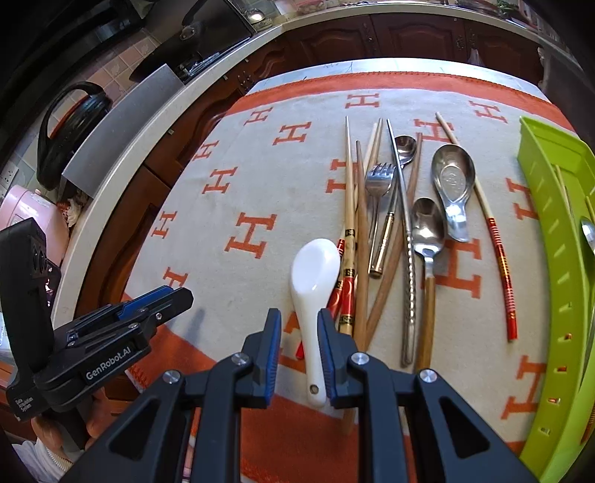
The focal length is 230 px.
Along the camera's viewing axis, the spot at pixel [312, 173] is 21.5 cm out.
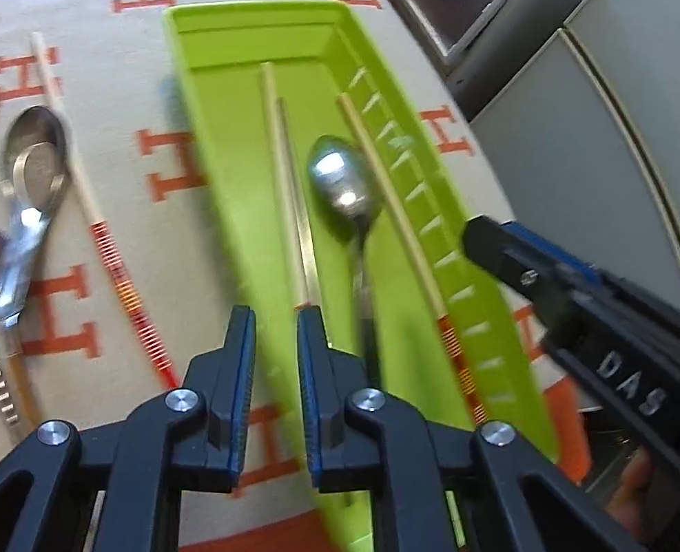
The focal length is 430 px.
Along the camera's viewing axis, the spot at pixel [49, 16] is 19.6 cm out.
